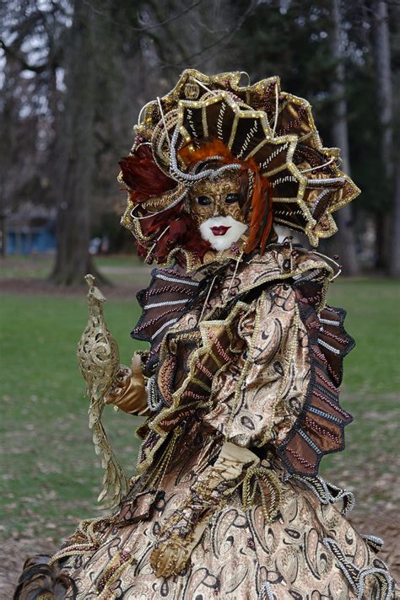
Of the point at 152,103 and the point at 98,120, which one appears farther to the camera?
the point at 98,120

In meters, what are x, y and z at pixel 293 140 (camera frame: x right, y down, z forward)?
(0.31, -0.53, 2.66)

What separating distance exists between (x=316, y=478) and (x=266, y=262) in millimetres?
790

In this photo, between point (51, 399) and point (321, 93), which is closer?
point (51, 399)

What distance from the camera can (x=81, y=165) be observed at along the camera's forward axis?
65.1 ft

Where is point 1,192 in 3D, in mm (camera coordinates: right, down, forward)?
(-8805, -4767, 35531)

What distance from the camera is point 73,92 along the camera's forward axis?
62.2 ft

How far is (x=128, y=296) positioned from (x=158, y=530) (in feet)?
54.0

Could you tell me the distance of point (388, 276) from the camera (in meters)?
29.0

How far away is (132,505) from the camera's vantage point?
9.35 ft

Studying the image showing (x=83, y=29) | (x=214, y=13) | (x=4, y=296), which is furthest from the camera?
(x=4, y=296)

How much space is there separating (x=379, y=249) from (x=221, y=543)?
32892 millimetres

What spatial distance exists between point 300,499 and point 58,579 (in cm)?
89

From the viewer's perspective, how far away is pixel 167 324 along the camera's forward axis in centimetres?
303

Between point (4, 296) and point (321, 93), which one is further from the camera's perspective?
point (321, 93)

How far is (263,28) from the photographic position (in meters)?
9.90

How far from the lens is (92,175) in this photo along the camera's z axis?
22734 millimetres

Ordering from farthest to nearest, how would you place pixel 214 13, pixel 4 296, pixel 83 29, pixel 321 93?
pixel 321 93 > pixel 4 296 > pixel 83 29 > pixel 214 13

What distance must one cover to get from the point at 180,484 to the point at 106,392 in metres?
0.48

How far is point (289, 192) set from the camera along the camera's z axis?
112 inches

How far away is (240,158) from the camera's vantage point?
9.28ft

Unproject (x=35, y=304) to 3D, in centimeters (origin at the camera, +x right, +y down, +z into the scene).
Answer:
(-350, 10, 1712)

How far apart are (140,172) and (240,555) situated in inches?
55.1
